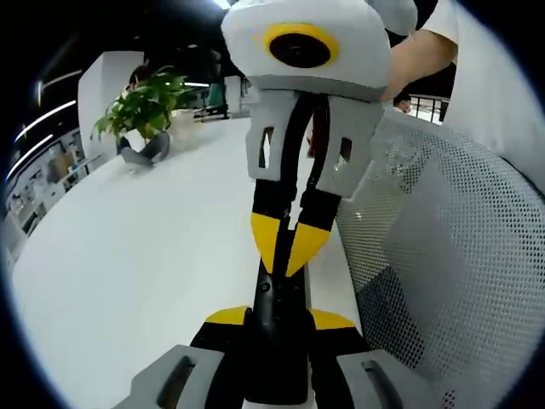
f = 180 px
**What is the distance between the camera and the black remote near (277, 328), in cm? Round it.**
9

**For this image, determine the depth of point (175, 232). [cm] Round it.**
19

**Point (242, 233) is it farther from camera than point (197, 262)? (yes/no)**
Yes

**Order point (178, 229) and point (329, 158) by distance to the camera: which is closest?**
point (329, 158)

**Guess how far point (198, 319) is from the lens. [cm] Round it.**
11

